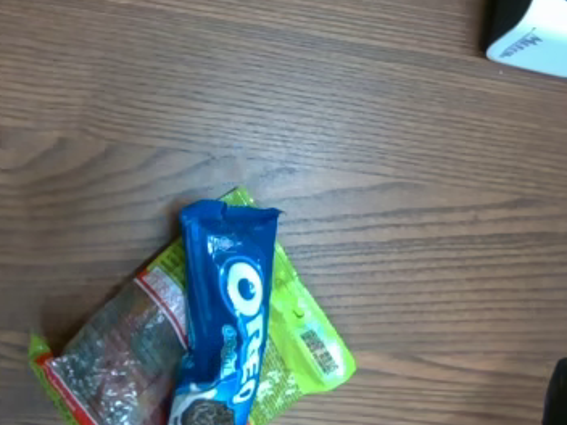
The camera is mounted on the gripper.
What is the depth value of point <244, 268> (centimetres)?
28.7

What's the depth of point <252, 424> in this frame (centimetres)?
33.2

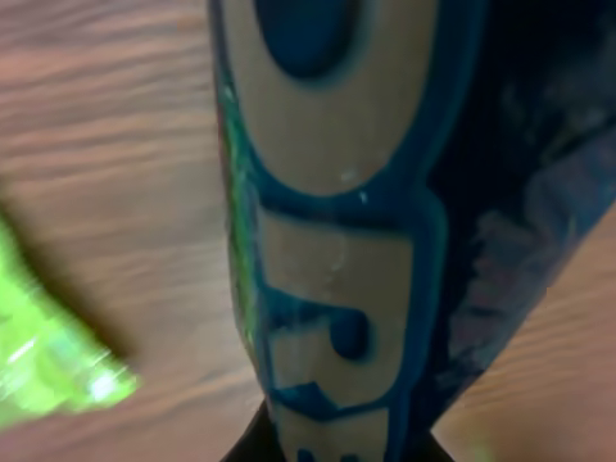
What is the depth value of point <161, 395> (centimetres)?
22.8

What's the depth of point <615, 342> in this frame (centimetres)?
24.0

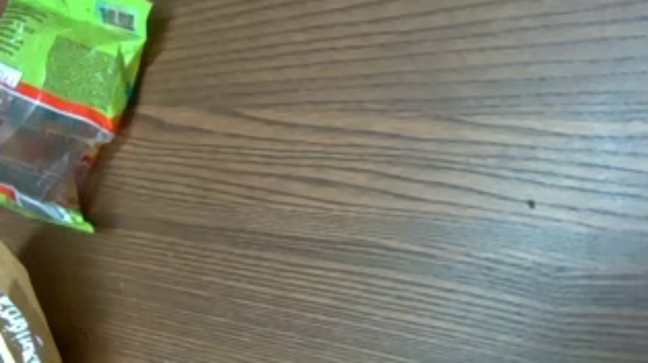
What is the depth value of point <184, 343> (centimetres)?
42.0

What's the depth of point <77, 13> in this frame (centimetres)?
45.0

